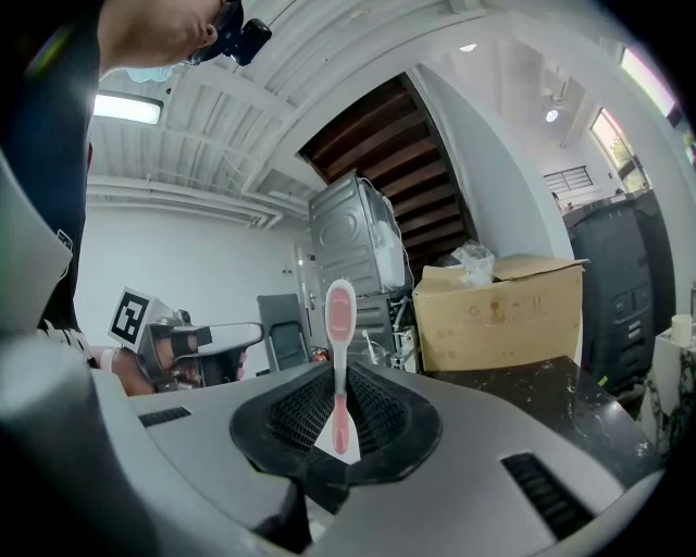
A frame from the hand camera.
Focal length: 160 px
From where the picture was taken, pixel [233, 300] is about 182 centimetres away.
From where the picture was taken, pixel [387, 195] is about 172 centimetres away.
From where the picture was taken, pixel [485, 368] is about 38 centimetres away.
